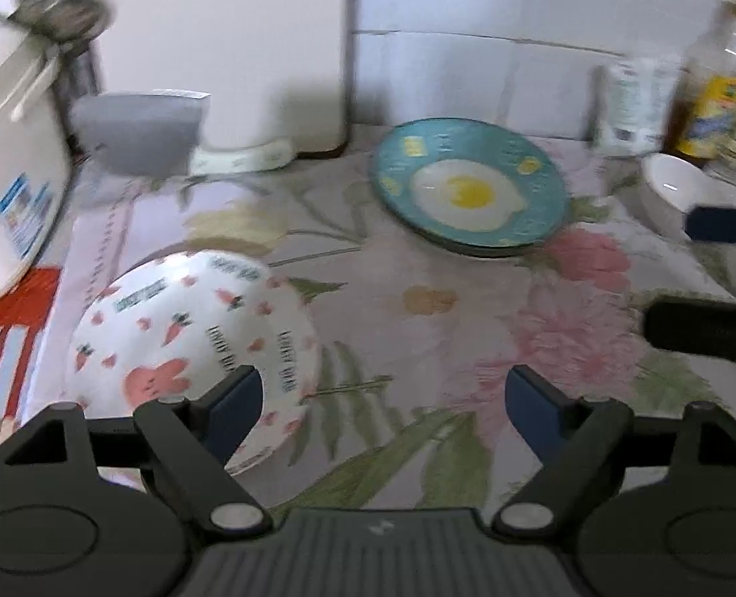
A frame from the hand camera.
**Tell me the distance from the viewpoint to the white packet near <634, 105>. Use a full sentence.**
The z-distance from the camera to the white packet near <634, 105> is 521 mm.

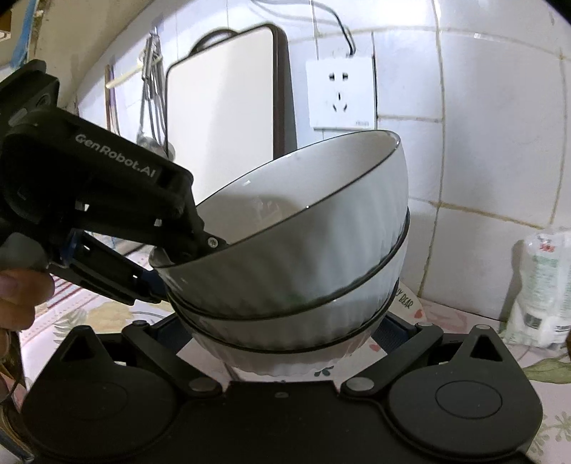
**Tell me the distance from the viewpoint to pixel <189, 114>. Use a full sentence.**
The z-distance from the camera to pixel <189, 114> is 406 mm.

